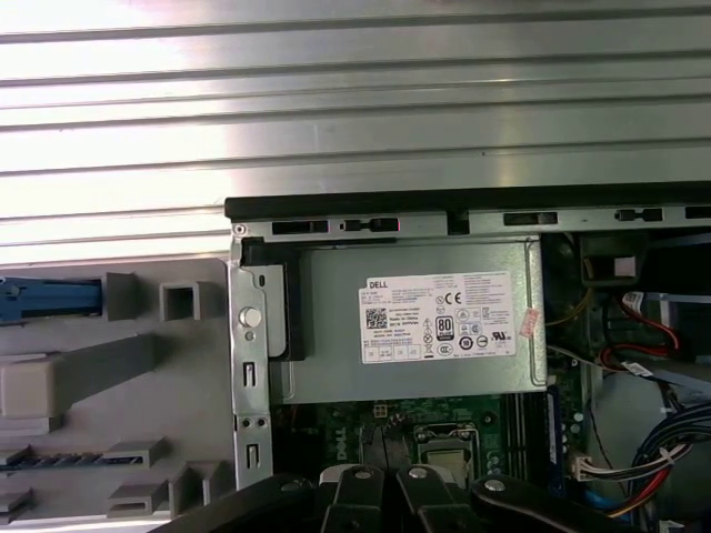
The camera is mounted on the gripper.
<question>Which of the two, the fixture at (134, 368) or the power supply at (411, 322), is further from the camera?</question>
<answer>fixture</answer>
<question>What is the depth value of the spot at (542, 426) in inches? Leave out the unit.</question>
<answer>13.8</answer>
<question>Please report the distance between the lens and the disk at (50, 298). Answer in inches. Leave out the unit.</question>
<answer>10.8</answer>
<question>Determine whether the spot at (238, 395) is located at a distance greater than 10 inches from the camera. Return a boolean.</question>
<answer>False</answer>
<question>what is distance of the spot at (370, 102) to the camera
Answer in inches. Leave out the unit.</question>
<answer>15.1</answer>
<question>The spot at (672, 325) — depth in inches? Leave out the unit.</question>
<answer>12.0</answer>
